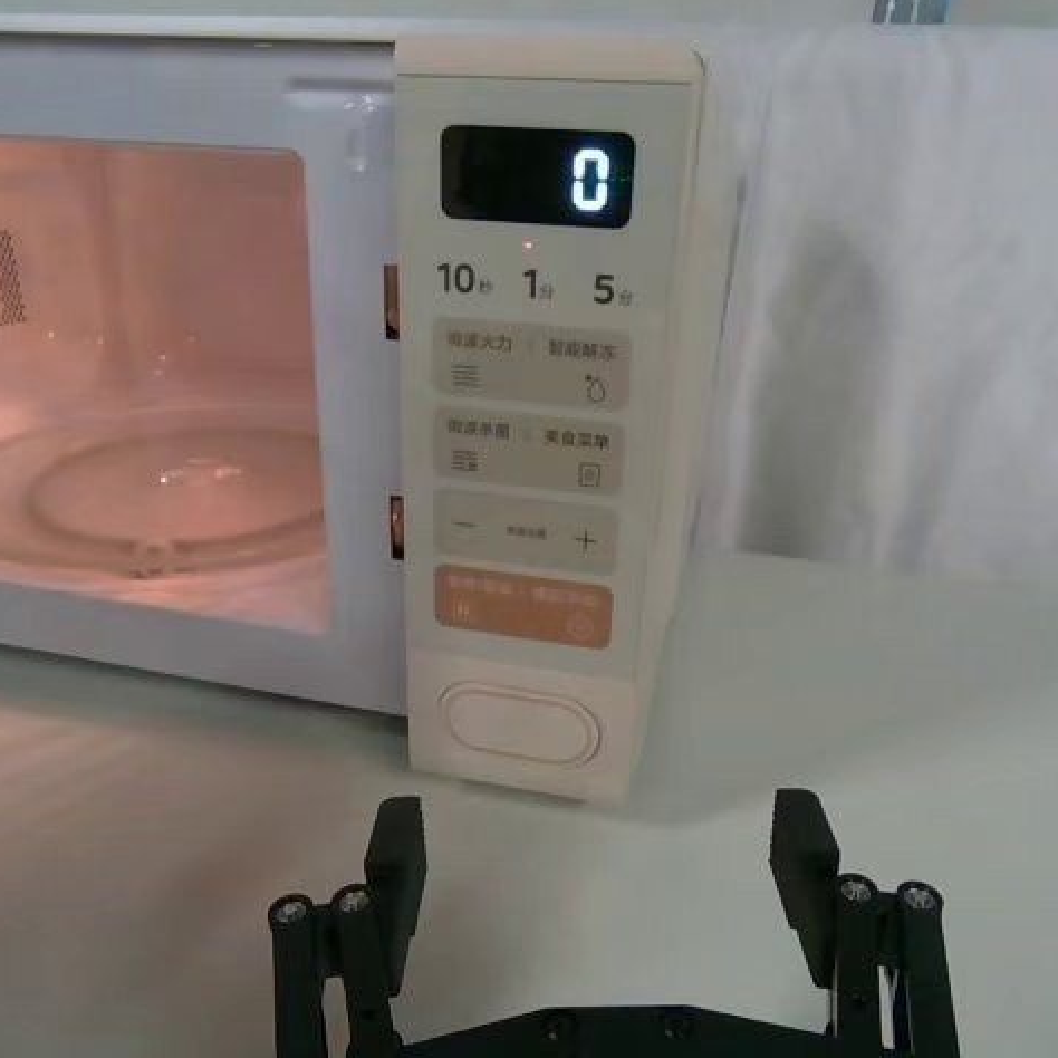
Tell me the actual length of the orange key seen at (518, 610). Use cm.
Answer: 5.9 centimeters
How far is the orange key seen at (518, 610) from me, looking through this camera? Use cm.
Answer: 28.5 centimeters
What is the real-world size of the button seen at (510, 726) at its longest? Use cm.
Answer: 5.6 centimeters
